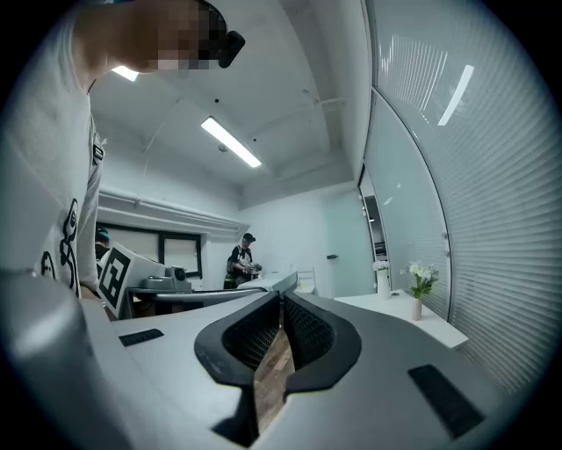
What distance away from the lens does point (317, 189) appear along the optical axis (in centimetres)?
283.0

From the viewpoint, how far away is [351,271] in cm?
232.3

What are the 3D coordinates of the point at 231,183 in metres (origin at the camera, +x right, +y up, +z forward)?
(-1.410, 1.196, 3.452)

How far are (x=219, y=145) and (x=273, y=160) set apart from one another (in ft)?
4.88

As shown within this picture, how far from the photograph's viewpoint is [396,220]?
3.467 ft

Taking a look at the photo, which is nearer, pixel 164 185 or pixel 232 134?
pixel 232 134

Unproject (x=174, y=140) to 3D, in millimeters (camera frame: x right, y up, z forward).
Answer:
(-1975, 1578, 1770)

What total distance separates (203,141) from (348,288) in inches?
157.07

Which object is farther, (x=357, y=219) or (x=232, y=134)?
(x=357, y=219)

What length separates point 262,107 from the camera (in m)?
1.73

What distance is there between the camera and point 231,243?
3.33 metres

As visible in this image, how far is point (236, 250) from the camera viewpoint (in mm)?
2224

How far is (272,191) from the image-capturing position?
3298mm

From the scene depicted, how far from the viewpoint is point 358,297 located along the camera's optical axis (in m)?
0.95

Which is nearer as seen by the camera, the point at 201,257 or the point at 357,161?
the point at 357,161

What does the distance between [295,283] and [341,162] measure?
9.318 feet

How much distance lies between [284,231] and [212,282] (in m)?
2.00

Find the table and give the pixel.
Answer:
[435, 328]
